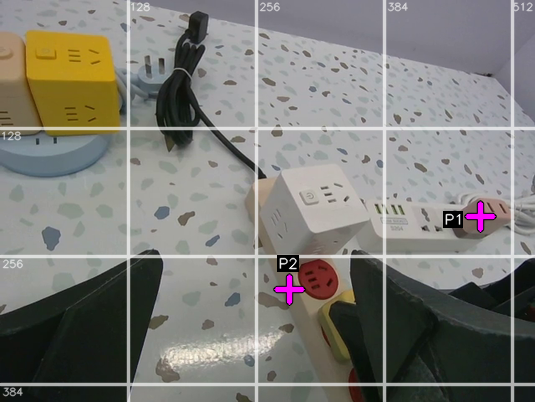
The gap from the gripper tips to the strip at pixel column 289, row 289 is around 14.3 cm.
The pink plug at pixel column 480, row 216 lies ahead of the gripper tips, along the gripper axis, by 13.0 cm.
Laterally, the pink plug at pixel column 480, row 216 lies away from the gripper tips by 22.4 cm right.
